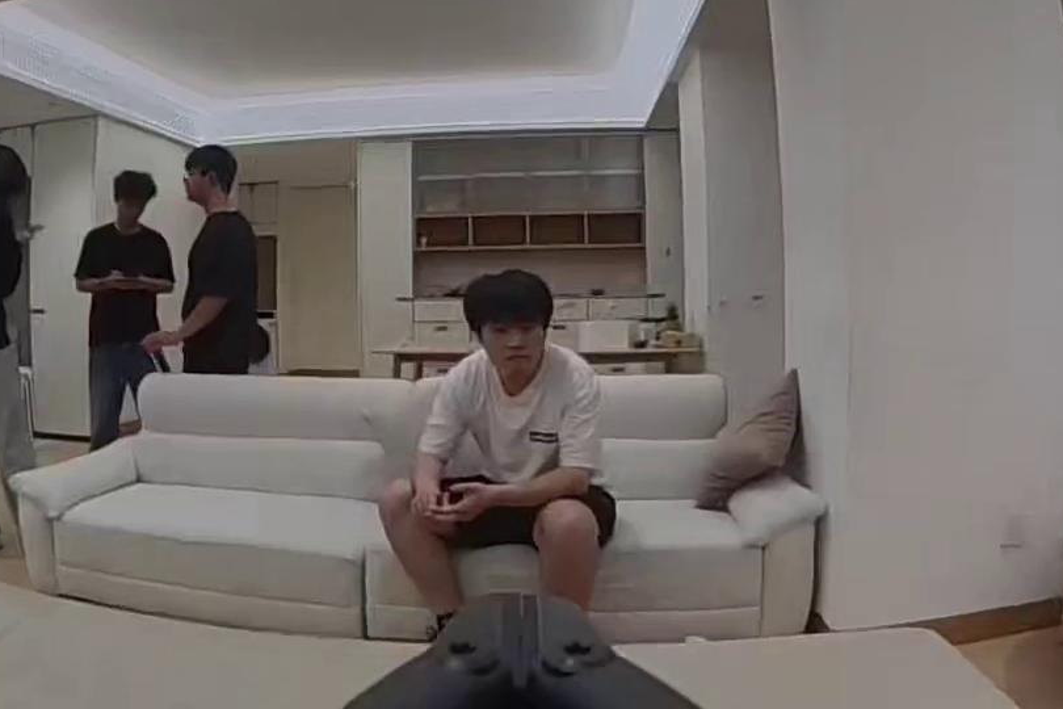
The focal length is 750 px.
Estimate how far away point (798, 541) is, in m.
1.957
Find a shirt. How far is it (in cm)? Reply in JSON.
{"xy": [488, 432], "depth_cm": 206.0}
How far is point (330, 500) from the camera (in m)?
2.576
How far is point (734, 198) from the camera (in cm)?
389.4
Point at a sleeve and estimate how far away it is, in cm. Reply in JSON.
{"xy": [575, 453], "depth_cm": 188.2}
